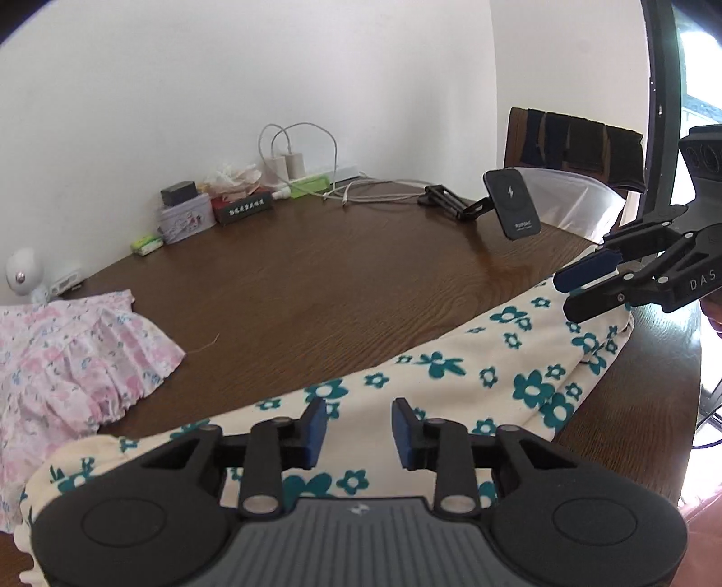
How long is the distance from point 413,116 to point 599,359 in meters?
0.876

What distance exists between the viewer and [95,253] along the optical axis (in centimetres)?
48.9

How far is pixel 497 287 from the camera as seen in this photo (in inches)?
12.55

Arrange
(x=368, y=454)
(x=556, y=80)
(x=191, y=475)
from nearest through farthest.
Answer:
(x=191, y=475) → (x=368, y=454) → (x=556, y=80)

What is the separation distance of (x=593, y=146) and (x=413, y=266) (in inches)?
28.22

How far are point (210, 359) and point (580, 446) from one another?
11.55 inches

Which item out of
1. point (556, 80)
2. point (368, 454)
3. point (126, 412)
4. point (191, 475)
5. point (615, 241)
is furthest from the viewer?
point (556, 80)

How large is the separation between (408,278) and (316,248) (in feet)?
0.473

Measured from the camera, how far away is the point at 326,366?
0.254m

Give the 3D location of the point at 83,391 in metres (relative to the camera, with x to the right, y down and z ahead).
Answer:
(-0.232, 0.053, 0.206)

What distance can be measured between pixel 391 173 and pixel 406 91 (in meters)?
0.254

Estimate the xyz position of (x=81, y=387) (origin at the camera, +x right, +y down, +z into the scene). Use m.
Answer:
(-0.236, 0.050, 0.208)

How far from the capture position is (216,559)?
0.136 feet

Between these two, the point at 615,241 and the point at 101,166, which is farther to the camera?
the point at 101,166

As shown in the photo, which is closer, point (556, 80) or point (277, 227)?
point (277, 227)

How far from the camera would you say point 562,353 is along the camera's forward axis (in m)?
0.203

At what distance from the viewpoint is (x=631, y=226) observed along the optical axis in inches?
7.84

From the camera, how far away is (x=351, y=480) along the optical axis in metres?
0.157

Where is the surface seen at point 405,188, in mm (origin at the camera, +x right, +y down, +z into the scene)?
(89, -272, 619)

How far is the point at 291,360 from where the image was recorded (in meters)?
0.263

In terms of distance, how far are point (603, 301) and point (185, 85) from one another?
0.721 meters

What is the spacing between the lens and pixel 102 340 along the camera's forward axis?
0.779 feet
